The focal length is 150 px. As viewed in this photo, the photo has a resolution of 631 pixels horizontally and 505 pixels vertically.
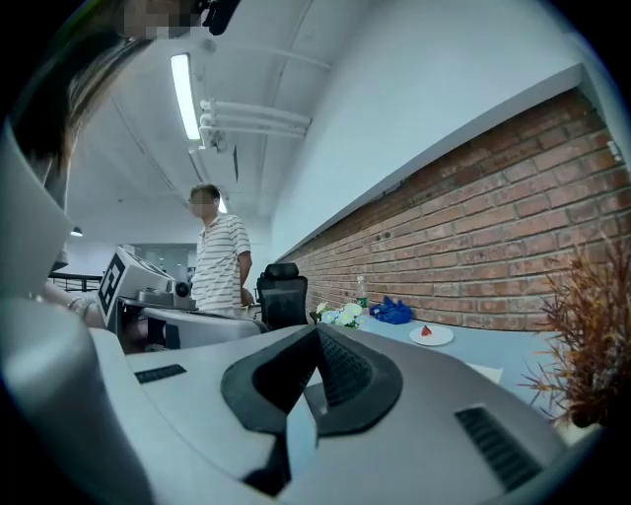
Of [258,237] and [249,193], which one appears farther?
[258,237]

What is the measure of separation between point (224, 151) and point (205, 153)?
0.300 meters

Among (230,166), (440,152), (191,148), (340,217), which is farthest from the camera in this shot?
(230,166)

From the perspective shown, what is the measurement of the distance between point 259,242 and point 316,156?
363.0 cm

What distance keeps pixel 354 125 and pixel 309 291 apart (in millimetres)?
1801

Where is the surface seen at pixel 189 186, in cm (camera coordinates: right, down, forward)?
(-271.2, -138.8, 247.8)

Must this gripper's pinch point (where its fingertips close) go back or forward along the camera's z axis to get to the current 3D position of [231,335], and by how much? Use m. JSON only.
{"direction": "back", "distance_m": 0.019}

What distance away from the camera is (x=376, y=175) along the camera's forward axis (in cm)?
66.5

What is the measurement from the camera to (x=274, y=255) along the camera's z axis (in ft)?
12.218

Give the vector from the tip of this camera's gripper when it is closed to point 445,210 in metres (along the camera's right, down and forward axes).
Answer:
(0.525, -0.219, 0.376)

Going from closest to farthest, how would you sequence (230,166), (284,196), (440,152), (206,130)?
(440,152) → (206,130) → (230,166) → (284,196)

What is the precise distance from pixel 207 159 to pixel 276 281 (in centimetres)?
225.7

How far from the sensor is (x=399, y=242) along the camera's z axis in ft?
2.303

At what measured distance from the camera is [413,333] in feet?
1.473

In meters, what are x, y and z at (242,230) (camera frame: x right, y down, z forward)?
(-0.475, -0.137, 0.888)

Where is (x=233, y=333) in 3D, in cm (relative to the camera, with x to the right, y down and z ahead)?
(-5.8, 5.7, 8.8)

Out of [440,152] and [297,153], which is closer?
[440,152]

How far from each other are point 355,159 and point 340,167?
170 mm

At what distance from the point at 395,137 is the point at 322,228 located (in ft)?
3.010

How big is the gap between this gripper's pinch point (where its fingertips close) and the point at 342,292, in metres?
1.150

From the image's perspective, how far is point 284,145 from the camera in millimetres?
2177

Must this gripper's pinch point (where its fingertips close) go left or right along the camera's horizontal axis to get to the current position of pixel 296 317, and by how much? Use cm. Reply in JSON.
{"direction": "left", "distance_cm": 19.2}

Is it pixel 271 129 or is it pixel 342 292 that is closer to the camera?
pixel 342 292

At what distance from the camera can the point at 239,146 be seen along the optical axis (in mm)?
2061

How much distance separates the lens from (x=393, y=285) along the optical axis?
2.399ft

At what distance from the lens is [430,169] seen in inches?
20.30

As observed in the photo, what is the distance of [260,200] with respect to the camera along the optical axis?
395.6cm
